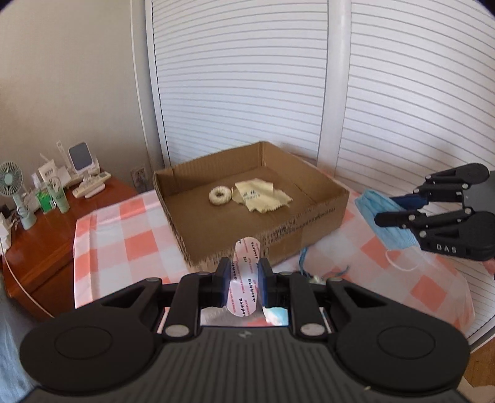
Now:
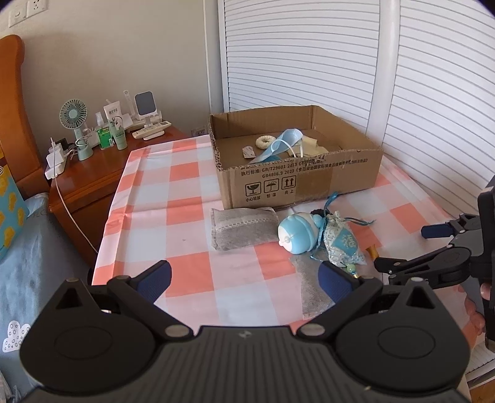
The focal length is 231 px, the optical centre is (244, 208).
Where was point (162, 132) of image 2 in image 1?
[103, 186]
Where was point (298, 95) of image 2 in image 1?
[239, 124]
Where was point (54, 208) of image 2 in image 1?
[14, 292]
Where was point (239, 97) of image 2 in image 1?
[175, 130]
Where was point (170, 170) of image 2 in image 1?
[125, 246]
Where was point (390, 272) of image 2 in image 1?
hidden
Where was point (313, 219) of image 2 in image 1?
hidden
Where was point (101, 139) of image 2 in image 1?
[41, 202]
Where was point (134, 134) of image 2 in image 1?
[74, 192]
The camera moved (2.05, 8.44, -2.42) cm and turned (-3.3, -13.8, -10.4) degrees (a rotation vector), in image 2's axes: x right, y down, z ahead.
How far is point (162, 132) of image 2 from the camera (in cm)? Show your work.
Same point in image 1: (103, 186)
Lens distortion: too large to triangulate
Depth ~ 70.5 cm
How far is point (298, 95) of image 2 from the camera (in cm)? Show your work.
Same point in image 1: (239, 124)
Lens distortion: too large to triangulate
Depth ~ 67.9 cm
